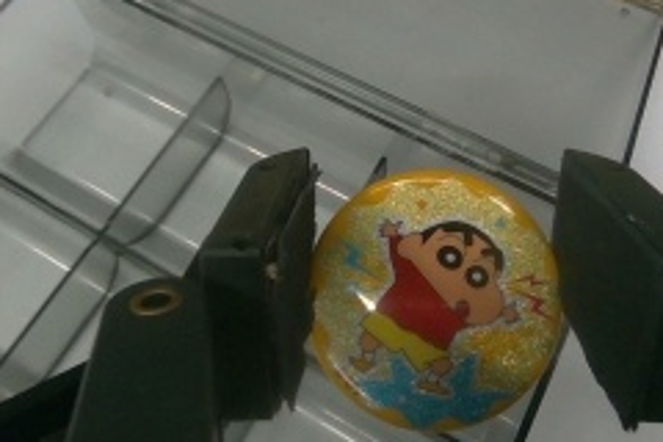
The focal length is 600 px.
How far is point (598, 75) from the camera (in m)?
0.220
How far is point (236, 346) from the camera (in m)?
0.072
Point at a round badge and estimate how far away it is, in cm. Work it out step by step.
Pixel: (435, 277)
Edges: (436, 172), (436, 429)
Size in the image = 429 - 172 = 257 px
Physical size: about 3.6 cm
Distance = focal length * physical size / size in the image = 600 * 3.6 / 257 = 8.4 cm
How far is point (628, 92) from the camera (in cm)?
21.7
